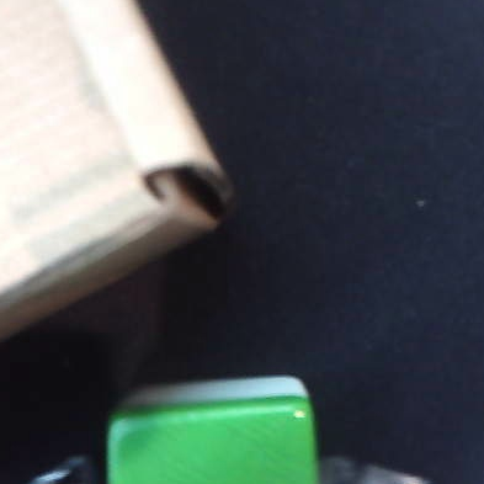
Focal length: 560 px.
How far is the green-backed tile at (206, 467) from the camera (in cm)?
8.5
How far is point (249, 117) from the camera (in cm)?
10.9
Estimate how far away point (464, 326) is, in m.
0.110
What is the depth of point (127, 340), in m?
0.109
